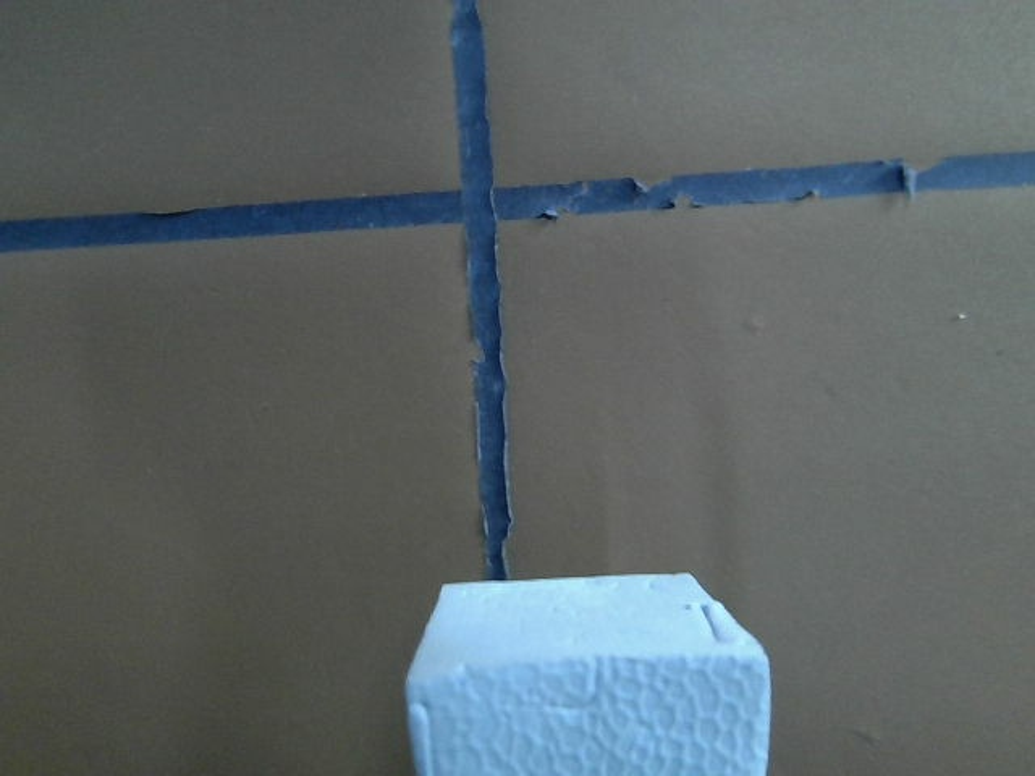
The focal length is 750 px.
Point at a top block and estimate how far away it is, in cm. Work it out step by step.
Pixel: (594, 674)
Edge pixels: (409, 674), (768, 674)
Span in pixels = 768 - 409 = 359 px
Real span ≈ 4.9 cm
Distance = focal length · real span / span in pixels = 750 · 4.9 / 359 = 10.2 cm
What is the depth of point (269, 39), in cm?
23.0
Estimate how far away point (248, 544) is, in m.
0.232
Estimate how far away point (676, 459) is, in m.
0.225
